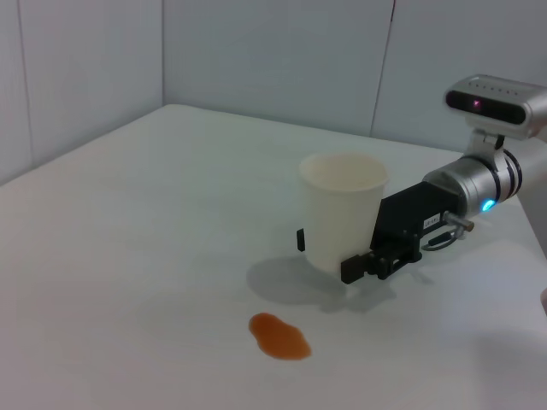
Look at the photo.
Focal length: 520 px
The point at (128, 72) appears at a camera distance of 799 millimetres.
Of the point at (14, 197) and the orange stain at (279, 336), the more distant from the viewpoint is the point at (14, 197).
The point at (298, 22) is more remote from the camera than the paper cup at (342, 209) by 439 millimetres.
The distance between the lens and the point at (301, 84) is 886 millimetres.
